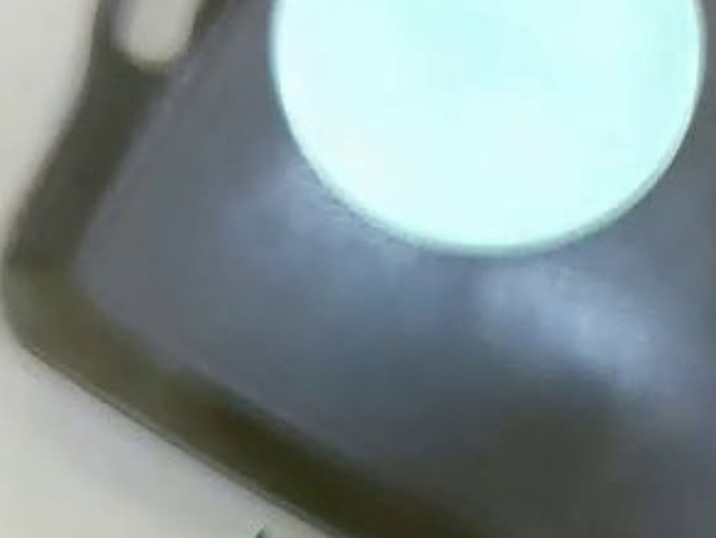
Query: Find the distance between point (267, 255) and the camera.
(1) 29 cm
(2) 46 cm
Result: (1)
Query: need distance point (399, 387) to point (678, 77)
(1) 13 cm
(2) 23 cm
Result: (1)
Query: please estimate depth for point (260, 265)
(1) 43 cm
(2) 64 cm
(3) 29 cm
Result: (3)
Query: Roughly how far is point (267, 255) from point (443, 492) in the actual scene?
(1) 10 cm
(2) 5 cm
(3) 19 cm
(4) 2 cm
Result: (1)
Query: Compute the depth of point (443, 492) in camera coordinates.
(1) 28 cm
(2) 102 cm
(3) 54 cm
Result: (1)
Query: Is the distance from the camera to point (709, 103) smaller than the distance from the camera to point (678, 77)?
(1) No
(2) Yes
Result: (1)
